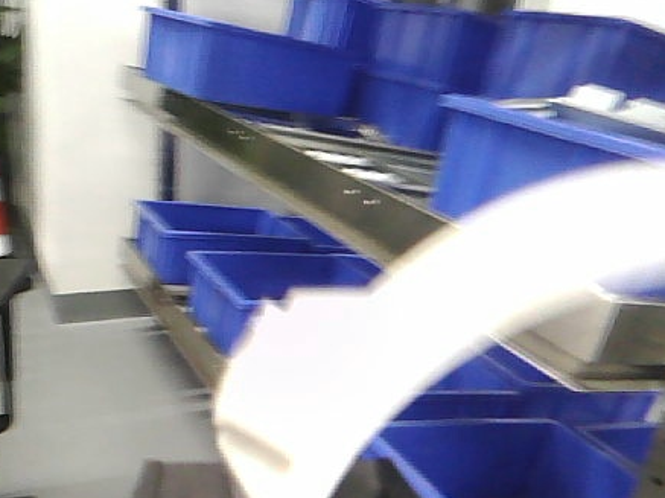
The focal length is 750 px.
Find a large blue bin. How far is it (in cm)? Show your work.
Location: (206, 58)
Opposite edges: (236, 103), (253, 31)
Size in the image = sqrt((253 - 236)^2 + (103 - 31)^2) = 74 px
Actual size: about 14.9 cm
Distance from the camera = focal length * actual size / size in the image = 750 * 14.9 / 74 = 151.0 cm
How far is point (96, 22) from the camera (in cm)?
235.3
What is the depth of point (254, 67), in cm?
160.3
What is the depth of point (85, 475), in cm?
209.9
